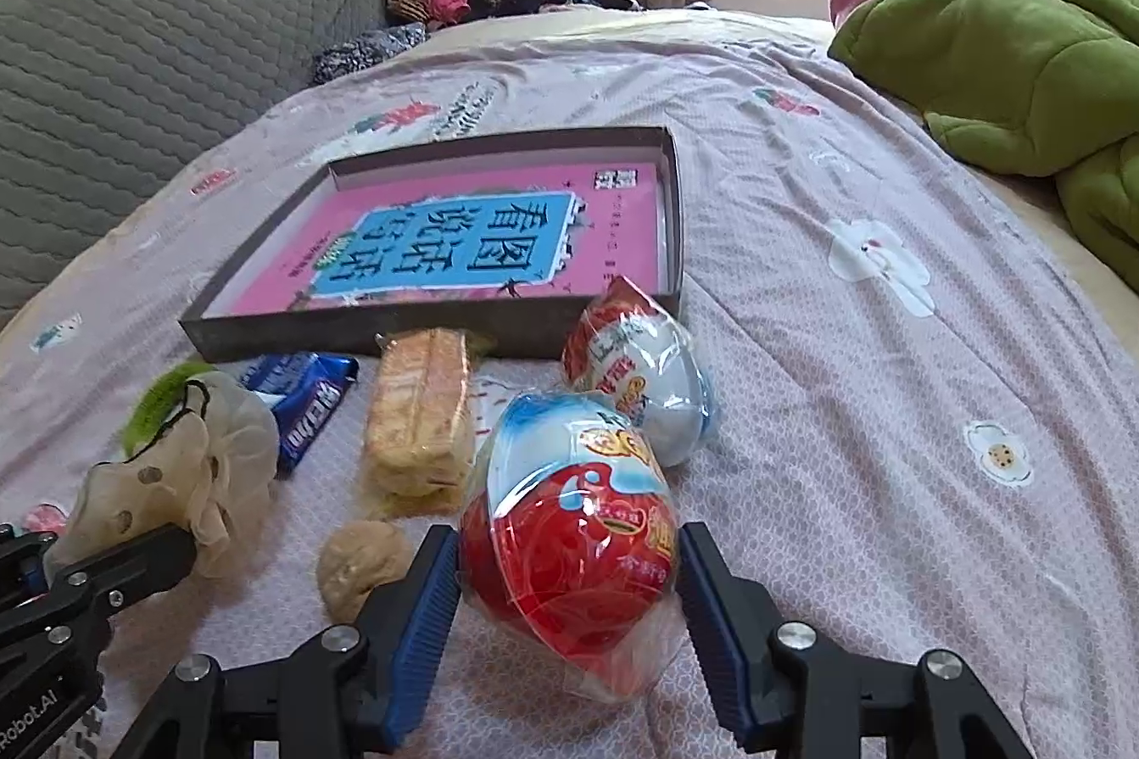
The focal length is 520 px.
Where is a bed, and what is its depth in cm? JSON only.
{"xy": [873, 404], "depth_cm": 18.5}
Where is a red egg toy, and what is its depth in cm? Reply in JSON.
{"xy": [572, 531], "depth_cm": 9.4}
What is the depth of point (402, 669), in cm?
7.0
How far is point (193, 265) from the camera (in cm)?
36.0
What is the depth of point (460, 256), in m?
0.301
